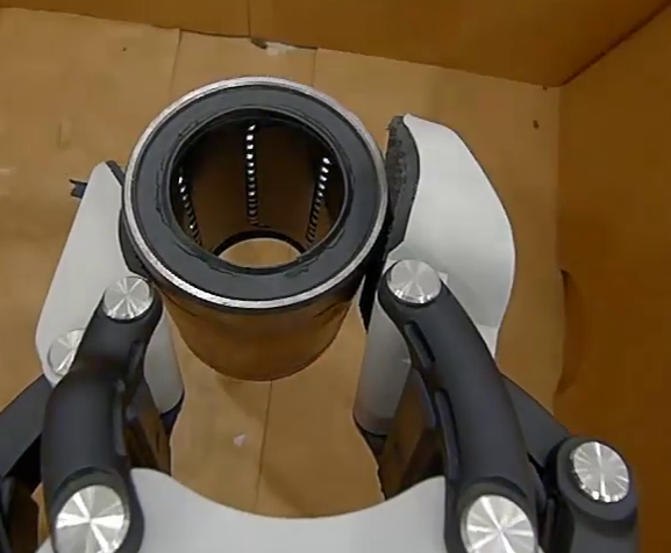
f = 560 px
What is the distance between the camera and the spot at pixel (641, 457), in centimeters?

19.0cm

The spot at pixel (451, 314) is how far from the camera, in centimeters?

8.7cm

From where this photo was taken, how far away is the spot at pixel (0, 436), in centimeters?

8.4cm

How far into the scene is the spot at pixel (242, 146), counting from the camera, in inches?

4.5in

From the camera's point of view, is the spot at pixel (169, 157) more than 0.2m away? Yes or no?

no

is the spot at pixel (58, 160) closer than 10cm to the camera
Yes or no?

no

